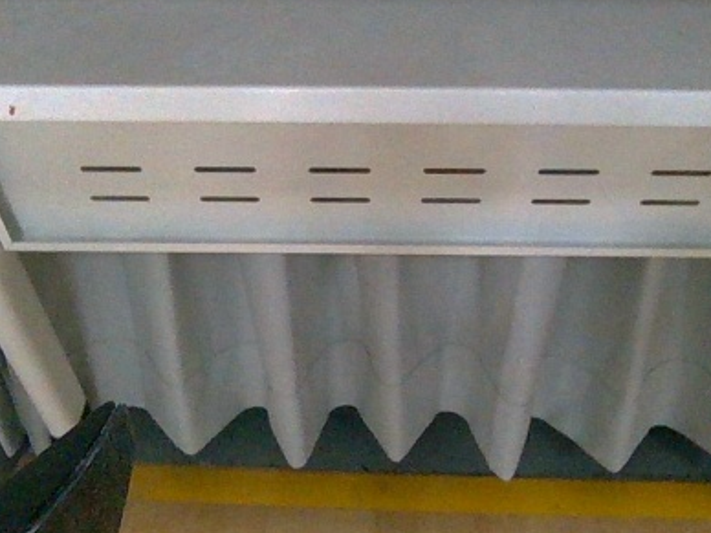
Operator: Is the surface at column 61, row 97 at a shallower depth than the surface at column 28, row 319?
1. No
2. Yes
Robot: 2
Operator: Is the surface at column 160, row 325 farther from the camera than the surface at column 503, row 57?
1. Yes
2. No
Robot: 1
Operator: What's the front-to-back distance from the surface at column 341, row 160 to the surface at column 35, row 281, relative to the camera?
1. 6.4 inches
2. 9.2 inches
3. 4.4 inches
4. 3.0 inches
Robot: 1
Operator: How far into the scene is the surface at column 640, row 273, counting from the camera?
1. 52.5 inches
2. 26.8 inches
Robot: 2
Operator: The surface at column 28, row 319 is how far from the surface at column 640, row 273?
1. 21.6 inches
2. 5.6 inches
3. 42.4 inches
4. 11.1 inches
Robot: 1
